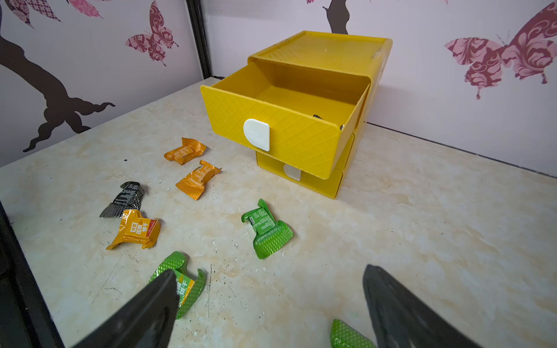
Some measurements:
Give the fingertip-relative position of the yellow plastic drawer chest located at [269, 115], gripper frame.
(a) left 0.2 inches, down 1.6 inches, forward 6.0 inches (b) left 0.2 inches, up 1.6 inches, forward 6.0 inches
(b)
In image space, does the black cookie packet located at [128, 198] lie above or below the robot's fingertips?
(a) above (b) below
(a)
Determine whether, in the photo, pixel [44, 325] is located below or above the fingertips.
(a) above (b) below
(b)
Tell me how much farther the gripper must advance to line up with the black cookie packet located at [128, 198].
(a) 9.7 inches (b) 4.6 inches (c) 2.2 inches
(a)
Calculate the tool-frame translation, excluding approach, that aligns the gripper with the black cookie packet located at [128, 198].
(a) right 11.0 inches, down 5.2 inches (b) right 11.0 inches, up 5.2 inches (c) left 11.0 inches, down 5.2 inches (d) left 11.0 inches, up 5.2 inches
(c)
